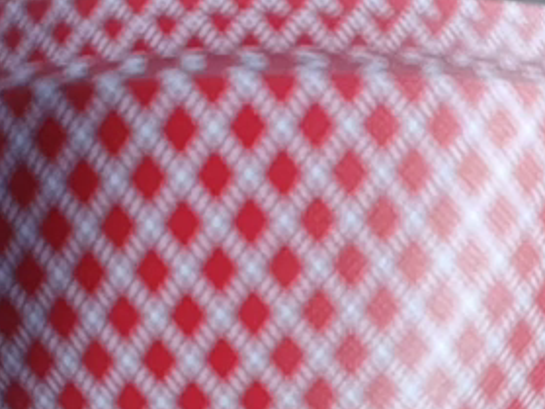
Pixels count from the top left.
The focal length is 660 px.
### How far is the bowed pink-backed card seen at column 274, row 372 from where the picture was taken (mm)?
44

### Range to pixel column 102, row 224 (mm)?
42

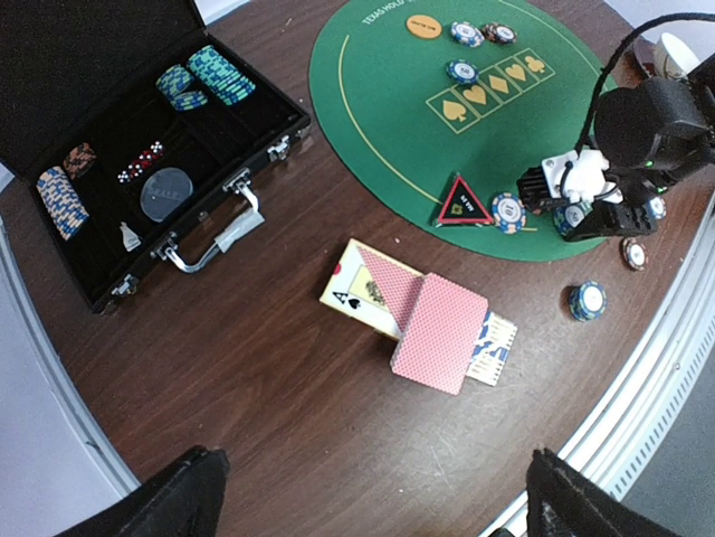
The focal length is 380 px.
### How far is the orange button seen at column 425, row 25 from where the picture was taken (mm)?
438

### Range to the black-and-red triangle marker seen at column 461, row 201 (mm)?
375

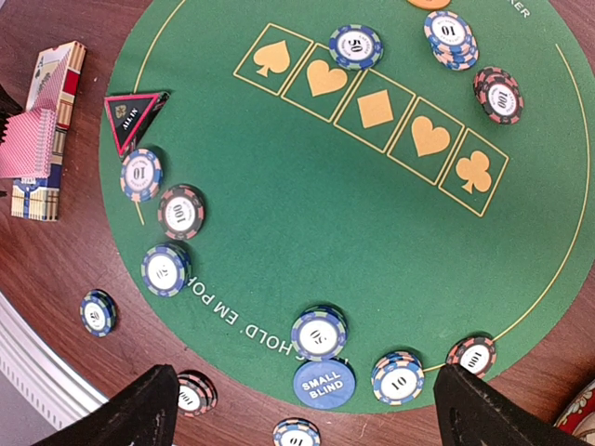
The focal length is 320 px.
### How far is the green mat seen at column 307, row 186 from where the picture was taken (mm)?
226

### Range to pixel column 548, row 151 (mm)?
208

